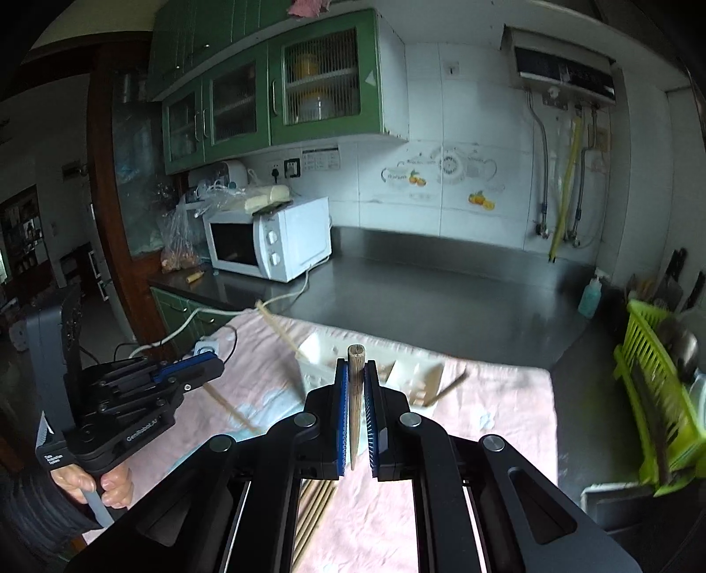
**Question:** Pick the nearer of the spot at (x=268, y=76) and the spot at (x=177, y=266).
**Answer:** the spot at (x=268, y=76)

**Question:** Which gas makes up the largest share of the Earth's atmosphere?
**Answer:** Nitrogen

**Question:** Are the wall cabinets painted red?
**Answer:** No, the wall cabinets are green.

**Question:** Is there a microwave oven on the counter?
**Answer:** Yes, a white microwave oven stands on the counter.

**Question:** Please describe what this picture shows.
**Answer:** The picture shows a kitchen in which a black gripper holds a wooden stick above a counter covered with a pink cloth, while a hand at the left holds a similar device.

**Question:** For this image, is the spot at (x=341, y=504) less than 70 cm away from the camera?
**Answer:** yes

**Question:** What depth would a depth sensor at the camera report for the chopstick seen at (x=355, y=388)?
**Answer:** 12.0 cm

